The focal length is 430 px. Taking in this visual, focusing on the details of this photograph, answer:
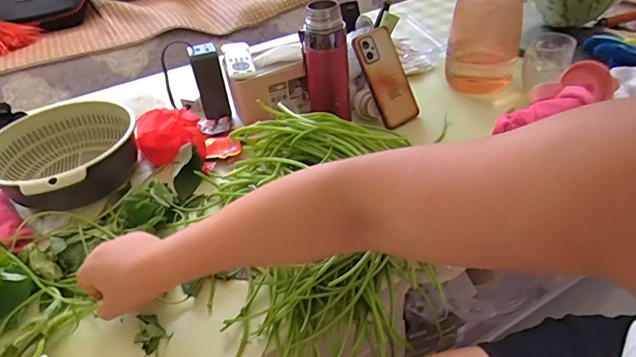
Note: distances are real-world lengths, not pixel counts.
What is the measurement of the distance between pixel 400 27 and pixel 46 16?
3.783ft

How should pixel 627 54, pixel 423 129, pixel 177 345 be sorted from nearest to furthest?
pixel 177 345, pixel 423 129, pixel 627 54

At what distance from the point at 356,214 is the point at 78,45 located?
4.414 ft

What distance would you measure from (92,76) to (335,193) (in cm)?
117.5

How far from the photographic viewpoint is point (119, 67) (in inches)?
52.32

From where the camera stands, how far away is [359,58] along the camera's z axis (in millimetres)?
722

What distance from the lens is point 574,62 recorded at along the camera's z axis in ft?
2.499

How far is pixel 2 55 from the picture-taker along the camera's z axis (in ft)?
4.277

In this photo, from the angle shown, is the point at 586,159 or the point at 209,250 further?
the point at 209,250

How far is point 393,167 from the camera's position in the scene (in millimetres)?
347

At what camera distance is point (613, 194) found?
0.722 ft

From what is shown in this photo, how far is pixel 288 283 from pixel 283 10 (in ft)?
4.177

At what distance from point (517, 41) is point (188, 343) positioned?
2.821ft

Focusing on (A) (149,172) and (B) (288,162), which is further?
(A) (149,172)

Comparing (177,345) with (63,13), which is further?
(63,13)

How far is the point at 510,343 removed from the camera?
0.480m

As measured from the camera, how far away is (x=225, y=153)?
0.702 metres

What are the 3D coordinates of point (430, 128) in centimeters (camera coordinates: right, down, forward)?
(19.7, -8.8, 76.1)

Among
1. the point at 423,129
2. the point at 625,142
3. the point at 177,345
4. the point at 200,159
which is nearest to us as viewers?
the point at 625,142

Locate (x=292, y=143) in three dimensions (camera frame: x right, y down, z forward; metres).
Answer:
(-0.034, -0.047, 0.580)

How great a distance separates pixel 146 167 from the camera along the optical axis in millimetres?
716

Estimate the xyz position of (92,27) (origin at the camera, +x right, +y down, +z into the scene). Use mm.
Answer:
(-749, -503, 1460)

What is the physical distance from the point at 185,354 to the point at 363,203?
0.257 m
